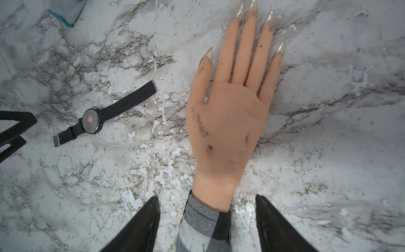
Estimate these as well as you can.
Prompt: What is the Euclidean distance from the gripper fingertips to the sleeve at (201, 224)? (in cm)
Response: 5.8 centimetres, roughly.

